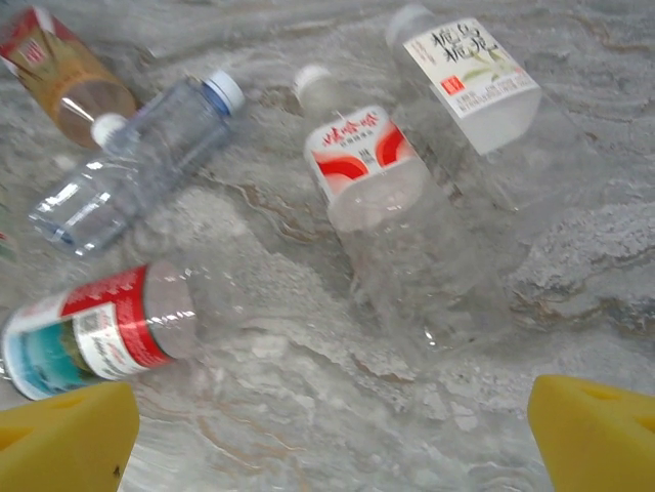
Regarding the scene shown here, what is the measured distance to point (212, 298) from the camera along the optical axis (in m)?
0.28

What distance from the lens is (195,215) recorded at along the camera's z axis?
316mm

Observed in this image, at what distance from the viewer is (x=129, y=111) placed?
345 millimetres

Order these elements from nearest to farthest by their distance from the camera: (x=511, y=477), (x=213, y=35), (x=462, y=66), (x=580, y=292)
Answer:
(x=511, y=477), (x=580, y=292), (x=462, y=66), (x=213, y=35)

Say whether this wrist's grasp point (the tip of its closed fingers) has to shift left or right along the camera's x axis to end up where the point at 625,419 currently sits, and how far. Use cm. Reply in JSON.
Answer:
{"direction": "right", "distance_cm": 5.0}

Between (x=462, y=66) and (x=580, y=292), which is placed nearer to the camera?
(x=580, y=292)

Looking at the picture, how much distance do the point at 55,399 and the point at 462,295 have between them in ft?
0.72

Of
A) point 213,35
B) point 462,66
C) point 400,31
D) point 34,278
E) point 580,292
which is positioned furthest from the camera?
point 213,35

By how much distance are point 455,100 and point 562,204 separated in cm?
9.9

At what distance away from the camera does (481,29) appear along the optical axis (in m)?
0.28

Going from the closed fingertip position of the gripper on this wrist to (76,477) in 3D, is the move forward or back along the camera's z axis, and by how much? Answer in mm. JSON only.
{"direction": "back", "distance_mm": 20}

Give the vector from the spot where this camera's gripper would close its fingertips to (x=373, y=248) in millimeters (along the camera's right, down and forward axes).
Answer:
(26, -34, 149)

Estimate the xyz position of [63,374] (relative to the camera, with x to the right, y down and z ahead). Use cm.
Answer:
(-14.9, 7.2, 22.2)

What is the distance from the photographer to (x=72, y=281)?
1.028 feet

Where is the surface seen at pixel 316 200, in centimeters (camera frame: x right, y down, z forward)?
(-0.9, -3.4, 30.0)

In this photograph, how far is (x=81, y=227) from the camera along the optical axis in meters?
0.29

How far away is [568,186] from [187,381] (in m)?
0.28

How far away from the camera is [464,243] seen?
26.1 centimetres

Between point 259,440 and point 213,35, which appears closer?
point 259,440

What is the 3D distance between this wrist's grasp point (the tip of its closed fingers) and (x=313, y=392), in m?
0.16

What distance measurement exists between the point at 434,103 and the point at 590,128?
4.39 inches

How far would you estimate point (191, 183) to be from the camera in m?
0.33

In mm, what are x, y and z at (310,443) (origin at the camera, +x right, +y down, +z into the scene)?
(-11, 115, 232)

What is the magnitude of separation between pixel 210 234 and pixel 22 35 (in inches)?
10.26

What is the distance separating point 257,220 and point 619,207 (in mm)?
245

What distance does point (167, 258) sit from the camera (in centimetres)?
30.4
